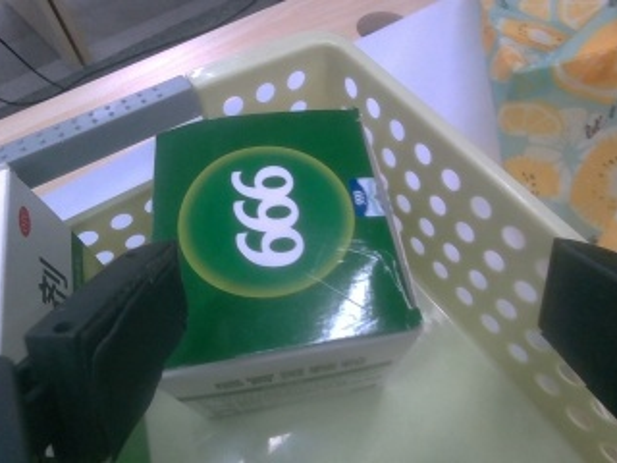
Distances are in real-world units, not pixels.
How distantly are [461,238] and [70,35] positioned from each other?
1.425 meters

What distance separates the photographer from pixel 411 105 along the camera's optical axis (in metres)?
0.153

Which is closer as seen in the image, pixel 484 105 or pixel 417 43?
pixel 484 105

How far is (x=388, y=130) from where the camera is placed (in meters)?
0.168

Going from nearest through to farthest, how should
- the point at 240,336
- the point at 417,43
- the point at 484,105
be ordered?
1. the point at 240,336
2. the point at 484,105
3. the point at 417,43

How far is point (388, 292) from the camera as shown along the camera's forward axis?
11.9 cm

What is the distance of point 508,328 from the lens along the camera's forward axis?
0.530 feet

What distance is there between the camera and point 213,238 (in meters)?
0.126

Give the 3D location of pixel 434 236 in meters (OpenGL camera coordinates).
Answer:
(0.053, -0.002, -0.175)

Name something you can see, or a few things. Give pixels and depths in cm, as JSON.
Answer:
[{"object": "green box", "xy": [284, 261], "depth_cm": 12.3}]

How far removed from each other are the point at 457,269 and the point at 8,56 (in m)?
1.631

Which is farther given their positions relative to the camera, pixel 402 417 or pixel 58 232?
pixel 402 417

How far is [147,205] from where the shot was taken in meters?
0.181

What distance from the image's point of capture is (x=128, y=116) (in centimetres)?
15.0

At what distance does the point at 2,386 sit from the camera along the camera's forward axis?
5.4 cm

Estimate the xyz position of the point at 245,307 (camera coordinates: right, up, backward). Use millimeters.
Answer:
(-17, -21, -116)

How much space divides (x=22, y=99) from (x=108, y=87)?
1178 mm

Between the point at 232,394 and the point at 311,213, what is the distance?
0.213 feet
